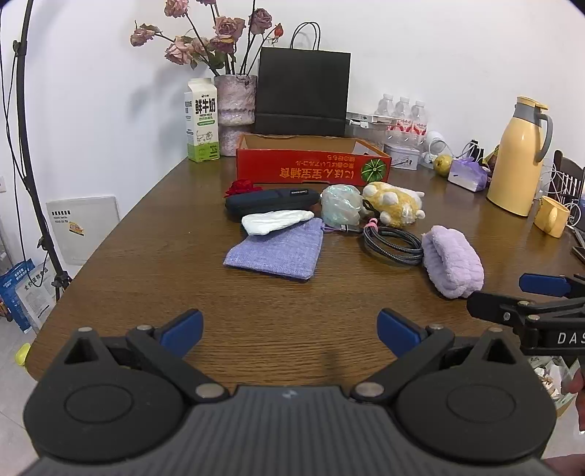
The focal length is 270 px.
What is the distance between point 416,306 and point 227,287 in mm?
193

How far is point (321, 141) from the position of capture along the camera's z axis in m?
0.720

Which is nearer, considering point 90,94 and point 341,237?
point 341,237

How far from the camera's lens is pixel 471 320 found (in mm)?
233

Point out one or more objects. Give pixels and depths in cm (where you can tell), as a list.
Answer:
- lilac fluffy roll [452,262]: 25.2 cm
- yellow-white plush toy [393,201]: 35.0 cm
- coiled braided cable [393,245]
- milk carton [201,121]: 64.0 cm
- open red cardboard box [313,170]: 53.7 cm
- purple bag [468,174]: 64.4 cm

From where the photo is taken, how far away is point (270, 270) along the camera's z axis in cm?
28.0

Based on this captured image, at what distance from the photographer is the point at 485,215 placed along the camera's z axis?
0.496 m

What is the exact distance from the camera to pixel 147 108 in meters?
0.740

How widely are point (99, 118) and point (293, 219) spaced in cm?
88.9

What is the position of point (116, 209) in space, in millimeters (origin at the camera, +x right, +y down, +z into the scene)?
(-679, -136, 908)

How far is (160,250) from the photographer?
1.039ft

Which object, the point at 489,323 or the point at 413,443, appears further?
the point at 489,323

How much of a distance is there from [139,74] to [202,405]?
98.8cm

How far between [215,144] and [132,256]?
1.617 ft

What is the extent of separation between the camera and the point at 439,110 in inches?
31.13

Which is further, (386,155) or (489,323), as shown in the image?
(386,155)

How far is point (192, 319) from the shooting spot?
12.8cm

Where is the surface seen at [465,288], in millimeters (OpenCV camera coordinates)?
(187, 47, 245)
